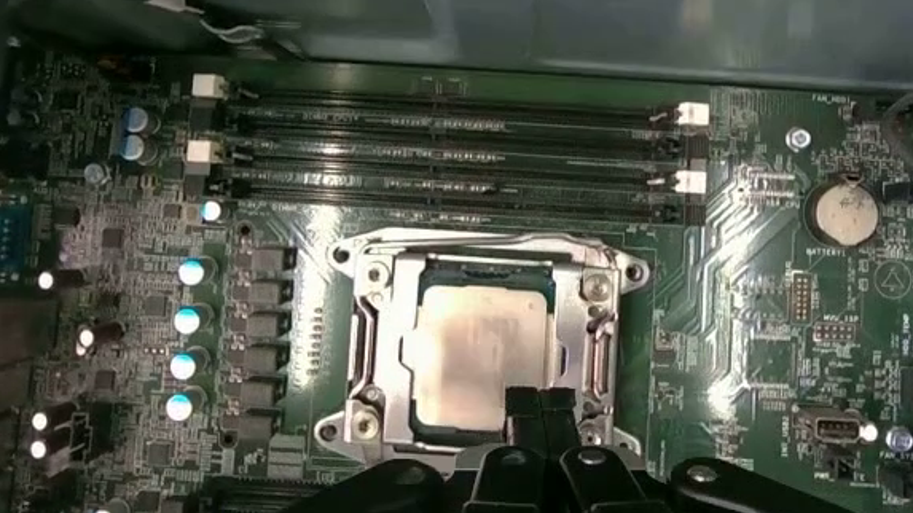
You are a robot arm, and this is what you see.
Using depth, how far is the coin battery at [842, 209] from the silvery cpu cover at [598, 324]? No need to be exact. Tell me briefly.
Answer: roughly 0.09 m
width check, the coin battery vs 0.04 m: is it wider
Yes or no?
Answer: no
